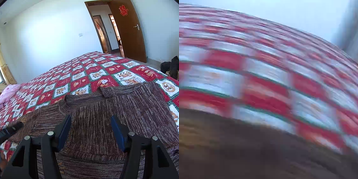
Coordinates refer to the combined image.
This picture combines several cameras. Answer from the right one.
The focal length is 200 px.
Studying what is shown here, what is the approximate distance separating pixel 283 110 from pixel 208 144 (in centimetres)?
15.6

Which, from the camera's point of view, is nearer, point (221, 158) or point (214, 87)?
point (221, 158)

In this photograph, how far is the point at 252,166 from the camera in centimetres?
19.4

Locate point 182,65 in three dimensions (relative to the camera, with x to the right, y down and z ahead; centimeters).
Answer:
(-16.7, -5.4, 35.9)

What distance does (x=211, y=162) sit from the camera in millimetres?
183

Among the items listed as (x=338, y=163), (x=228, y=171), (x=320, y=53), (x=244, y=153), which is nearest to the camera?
(x=228, y=171)

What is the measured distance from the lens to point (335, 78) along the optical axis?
0.597 meters

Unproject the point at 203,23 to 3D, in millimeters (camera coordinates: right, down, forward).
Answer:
(-255, -288, 742)

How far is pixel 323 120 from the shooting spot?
351 millimetres

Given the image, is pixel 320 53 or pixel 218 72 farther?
pixel 320 53

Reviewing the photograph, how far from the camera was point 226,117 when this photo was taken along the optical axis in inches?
10.18

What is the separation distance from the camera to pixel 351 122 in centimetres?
38.8

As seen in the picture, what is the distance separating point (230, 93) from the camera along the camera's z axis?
316 millimetres

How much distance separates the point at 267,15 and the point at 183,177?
2.100 m

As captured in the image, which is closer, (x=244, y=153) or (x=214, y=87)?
(x=244, y=153)

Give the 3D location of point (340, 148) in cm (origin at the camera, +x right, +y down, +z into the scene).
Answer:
(12.1, 9.2, 29.5)

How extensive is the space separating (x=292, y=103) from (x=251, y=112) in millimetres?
97

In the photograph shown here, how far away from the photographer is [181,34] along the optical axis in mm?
537

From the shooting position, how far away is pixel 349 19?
6.942 feet

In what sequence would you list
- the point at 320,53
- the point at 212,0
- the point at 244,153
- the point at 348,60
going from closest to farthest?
the point at 244,153 → the point at 320,53 → the point at 348,60 → the point at 212,0

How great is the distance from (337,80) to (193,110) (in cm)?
46.7

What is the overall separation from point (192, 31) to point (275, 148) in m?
0.515

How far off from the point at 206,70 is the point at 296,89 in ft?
0.619
